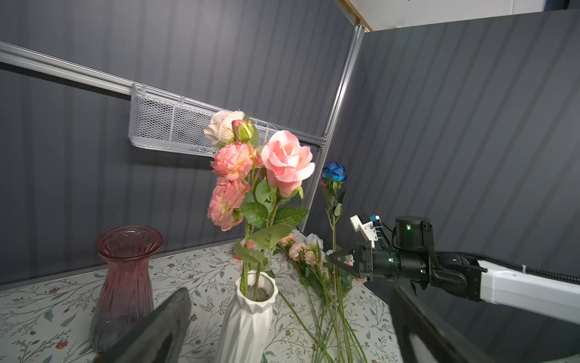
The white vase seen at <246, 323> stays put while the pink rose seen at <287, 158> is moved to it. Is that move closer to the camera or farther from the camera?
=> farther
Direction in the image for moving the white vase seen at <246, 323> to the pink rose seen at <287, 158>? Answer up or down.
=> up
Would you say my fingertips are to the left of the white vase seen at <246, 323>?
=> No
